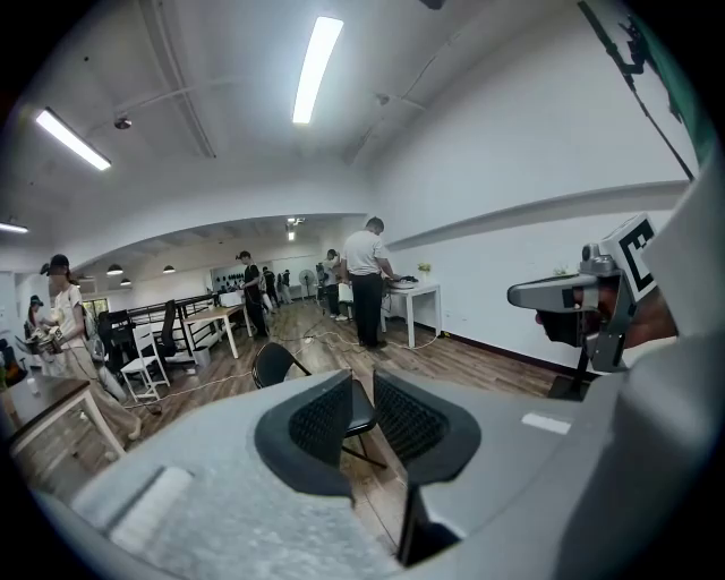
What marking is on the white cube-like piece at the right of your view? It has a bold black-and-white square marker pattern on it.
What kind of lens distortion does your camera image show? Wide fisheye distortion with dark corners
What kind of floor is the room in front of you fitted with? Wood-plank flooring
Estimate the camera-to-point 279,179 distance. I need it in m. 2.48 m.
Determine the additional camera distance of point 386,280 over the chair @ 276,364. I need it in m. 1.63 m.
